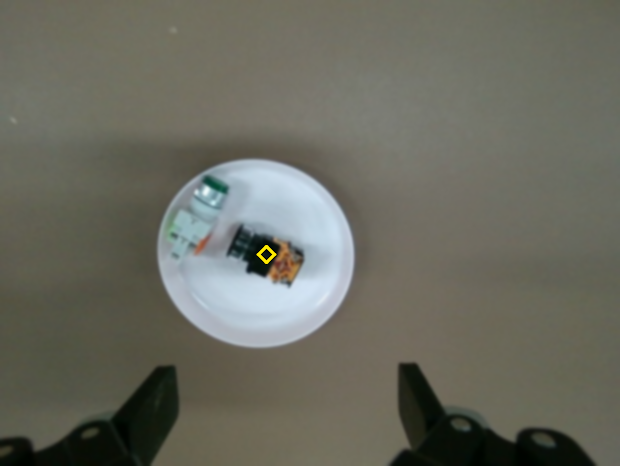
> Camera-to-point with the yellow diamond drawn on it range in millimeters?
About 337 mm
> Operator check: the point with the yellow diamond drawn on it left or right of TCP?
Left
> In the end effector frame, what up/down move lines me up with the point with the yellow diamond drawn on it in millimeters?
21 mm up
